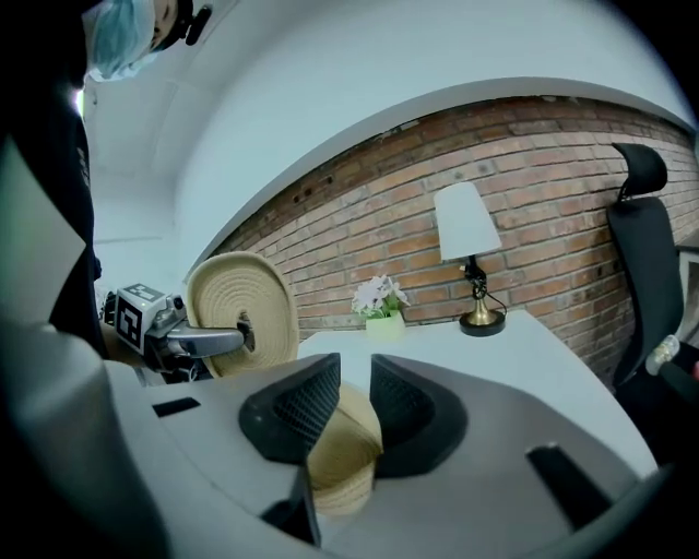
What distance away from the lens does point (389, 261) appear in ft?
1.86

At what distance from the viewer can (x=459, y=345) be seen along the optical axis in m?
0.35

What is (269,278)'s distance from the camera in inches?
8.61

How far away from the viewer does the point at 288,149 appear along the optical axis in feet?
1.72

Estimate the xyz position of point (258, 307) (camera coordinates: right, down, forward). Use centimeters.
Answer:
(-13.4, 4.4, 21.3)

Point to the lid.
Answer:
(235, 307)

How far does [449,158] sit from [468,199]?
0.744 feet

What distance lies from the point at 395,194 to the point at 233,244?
3.816 ft

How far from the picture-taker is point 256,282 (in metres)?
0.21

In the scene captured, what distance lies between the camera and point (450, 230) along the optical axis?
1.171ft

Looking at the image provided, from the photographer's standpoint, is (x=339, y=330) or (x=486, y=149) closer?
(x=486, y=149)

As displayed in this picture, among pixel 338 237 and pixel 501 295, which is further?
pixel 338 237

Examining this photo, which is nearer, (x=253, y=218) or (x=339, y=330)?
(x=339, y=330)

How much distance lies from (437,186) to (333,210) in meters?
0.40

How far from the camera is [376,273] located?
23.52 inches

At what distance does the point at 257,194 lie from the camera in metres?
0.66

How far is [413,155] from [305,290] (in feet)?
2.35

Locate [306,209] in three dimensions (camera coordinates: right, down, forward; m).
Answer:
(-0.210, -0.304, 0.702)
